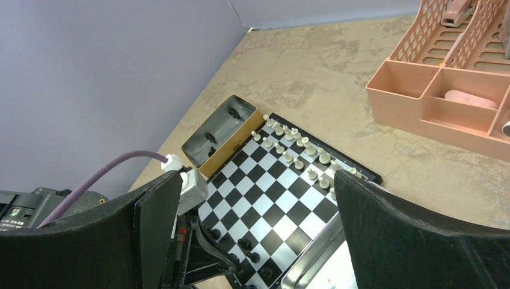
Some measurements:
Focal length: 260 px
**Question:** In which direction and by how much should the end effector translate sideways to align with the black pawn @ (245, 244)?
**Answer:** 23 mm to the left

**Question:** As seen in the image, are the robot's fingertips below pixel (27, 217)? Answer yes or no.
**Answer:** No

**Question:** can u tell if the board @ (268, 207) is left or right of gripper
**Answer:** Right

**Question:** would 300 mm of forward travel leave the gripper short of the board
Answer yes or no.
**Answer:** No

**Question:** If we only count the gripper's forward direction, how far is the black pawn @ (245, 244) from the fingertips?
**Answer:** About 66 mm

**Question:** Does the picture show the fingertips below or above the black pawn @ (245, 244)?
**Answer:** Above

